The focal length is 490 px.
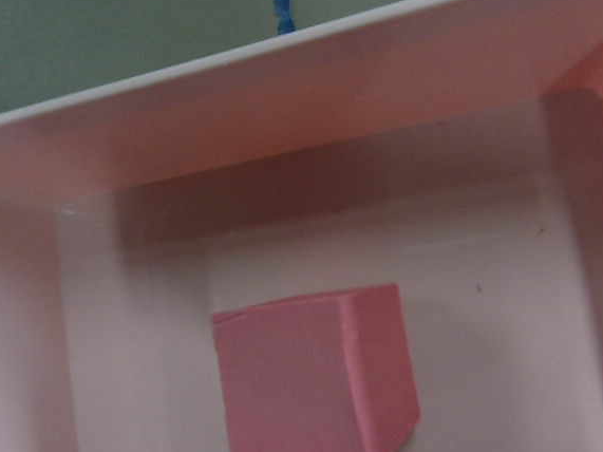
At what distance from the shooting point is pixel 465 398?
22.7cm

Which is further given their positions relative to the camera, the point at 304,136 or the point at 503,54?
the point at 304,136

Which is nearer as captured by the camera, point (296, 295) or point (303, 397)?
point (303, 397)

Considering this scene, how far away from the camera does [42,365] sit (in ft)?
0.898

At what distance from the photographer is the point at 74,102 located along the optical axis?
0.175 m

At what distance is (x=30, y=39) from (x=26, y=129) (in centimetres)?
16.1

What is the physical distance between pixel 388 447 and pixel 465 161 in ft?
0.436

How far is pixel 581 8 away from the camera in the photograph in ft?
0.498

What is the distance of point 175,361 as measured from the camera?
26.9 cm

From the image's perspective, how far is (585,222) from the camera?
21.7cm

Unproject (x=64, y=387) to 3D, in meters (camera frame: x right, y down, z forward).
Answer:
(-0.135, 0.092, 0.284)

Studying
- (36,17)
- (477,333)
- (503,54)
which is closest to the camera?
(503,54)

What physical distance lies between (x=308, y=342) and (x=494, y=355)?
0.097 meters

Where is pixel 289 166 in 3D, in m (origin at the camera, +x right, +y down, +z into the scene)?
(-0.006, -0.032, 0.257)

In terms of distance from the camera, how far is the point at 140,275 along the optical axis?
279mm

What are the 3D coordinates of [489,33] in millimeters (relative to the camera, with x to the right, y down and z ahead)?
(63, -64, 160)

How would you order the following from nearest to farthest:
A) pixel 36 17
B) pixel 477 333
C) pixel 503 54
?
pixel 503 54, pixel 477 333, pixel 36 17

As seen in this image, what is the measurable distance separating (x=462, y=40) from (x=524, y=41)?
25mm

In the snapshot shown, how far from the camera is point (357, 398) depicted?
0.177 metres

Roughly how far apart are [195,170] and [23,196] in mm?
96

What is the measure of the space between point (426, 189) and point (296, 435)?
12.7 cm

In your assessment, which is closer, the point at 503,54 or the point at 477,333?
the point at 503,54

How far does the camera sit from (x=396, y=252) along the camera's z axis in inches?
9.43
